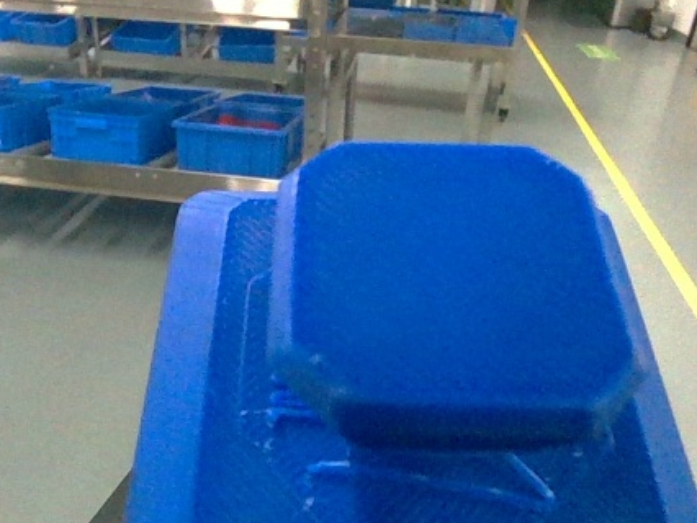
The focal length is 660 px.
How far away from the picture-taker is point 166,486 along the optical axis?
0.060 meters

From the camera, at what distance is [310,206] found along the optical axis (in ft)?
0.201

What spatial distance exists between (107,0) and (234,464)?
6.705 ft

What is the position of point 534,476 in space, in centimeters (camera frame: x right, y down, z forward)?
(1.8, 2.1, 6.4)

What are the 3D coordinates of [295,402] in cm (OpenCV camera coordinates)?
(-0.5, 1.4, 6.5)

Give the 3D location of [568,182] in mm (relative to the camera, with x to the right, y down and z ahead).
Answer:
(21, -8, 65)

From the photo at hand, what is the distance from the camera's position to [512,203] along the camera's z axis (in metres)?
0.063

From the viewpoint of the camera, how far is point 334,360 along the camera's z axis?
0.176 ft

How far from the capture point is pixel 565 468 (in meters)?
0.066

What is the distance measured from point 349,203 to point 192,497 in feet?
0.101

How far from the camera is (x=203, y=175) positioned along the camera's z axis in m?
2.050

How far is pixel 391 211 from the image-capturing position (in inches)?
2.42

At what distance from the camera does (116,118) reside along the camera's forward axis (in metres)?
2.065

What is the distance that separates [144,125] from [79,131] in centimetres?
20.9

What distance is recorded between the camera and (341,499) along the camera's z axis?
61 mm

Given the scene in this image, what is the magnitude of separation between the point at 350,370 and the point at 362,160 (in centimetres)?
2.2
